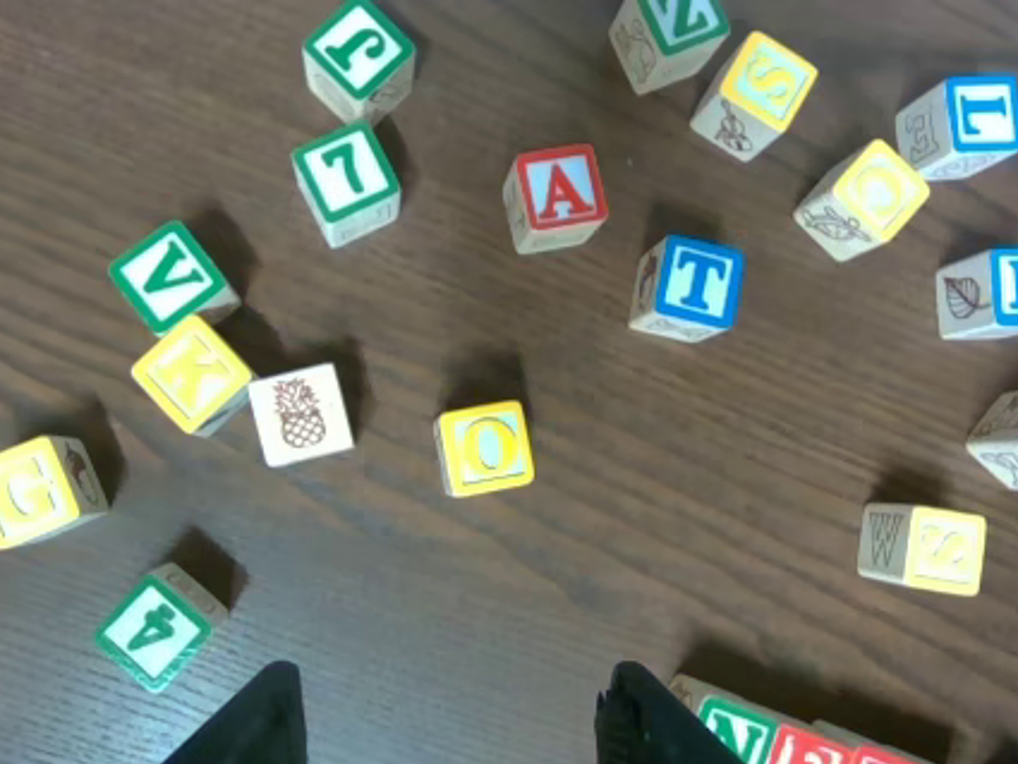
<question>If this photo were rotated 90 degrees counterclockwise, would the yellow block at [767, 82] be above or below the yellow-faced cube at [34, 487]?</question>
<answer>above</answer>
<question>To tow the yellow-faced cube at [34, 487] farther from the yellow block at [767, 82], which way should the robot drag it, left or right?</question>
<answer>left</answer>
